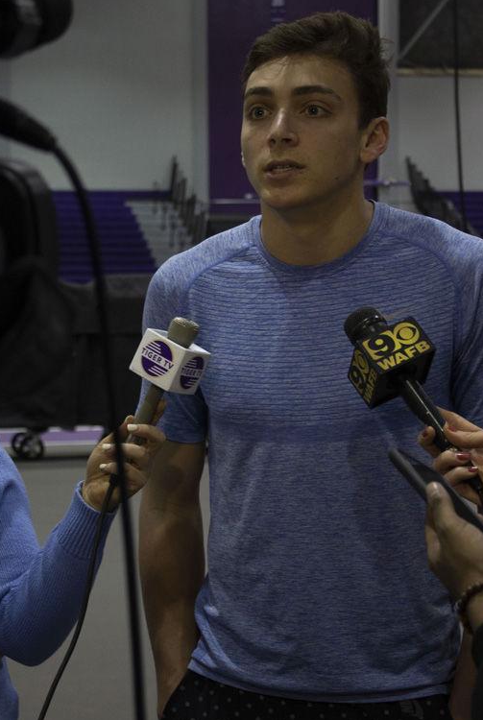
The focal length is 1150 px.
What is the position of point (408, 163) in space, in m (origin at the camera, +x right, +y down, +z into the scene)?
(2.06, -2.42, 14.26)

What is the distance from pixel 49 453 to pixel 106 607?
291 centimetres

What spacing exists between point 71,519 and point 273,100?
0.58 metres

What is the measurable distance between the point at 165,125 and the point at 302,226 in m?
12.8

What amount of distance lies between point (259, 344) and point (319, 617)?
34 cm

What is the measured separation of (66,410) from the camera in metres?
6.17

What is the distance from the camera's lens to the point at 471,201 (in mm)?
14464

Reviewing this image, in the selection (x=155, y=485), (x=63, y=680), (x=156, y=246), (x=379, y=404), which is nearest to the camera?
(x=379, y=404)

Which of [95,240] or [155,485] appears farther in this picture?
[155,485]

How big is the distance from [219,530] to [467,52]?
13976mm

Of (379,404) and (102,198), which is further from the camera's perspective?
(102,198)

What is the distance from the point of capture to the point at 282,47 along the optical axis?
4.72 feet

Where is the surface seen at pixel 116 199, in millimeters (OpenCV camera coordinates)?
(-1490, -1918, 13766)

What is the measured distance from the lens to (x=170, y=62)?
13.9 metres

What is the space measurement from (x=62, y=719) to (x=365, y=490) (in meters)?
1.96

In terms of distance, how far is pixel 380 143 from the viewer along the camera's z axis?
151 cm

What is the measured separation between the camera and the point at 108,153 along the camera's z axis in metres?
13.8

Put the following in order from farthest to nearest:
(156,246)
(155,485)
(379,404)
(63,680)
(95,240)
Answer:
1. (156,246)
2. (63,680)
3. (155,485)
4. (379,404)
5. (95,240)

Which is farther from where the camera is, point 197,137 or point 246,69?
point 197,137

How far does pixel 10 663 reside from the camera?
3.41 metres

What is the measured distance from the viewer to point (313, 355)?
1409 mm

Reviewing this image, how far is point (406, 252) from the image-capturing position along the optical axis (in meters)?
1.44

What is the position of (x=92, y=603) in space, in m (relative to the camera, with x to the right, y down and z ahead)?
(-0.50, 0.82, 3.87)
